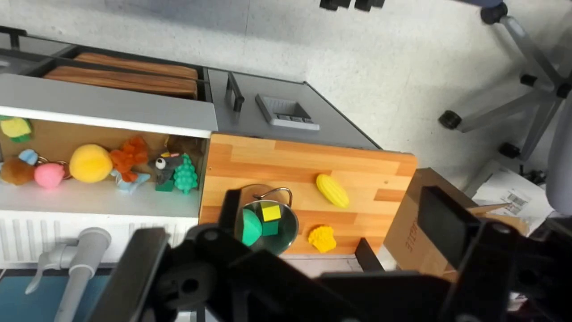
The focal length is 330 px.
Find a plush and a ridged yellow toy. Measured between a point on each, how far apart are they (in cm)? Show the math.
Plush: at (251, 227), depth: about 59.6 cm
Ridged yellow toy: at (333, 190), depth: about 56.5 cm
Offset across the image: about 16.1 cm
Depth offset = 59.6 - 56.5 = 3.1 cm
Total distance = sqrt(offset across the image^2 + depth offset^2) = sqrt(16.1^2 + 3.1^2) = 16.4 cm
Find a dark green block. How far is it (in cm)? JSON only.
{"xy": [270, 228], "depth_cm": 62.5}
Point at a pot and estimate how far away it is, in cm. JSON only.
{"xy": [288, 230], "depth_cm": 62.2}
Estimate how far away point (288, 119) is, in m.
0.66
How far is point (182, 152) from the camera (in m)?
0.57
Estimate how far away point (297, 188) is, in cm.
59.3
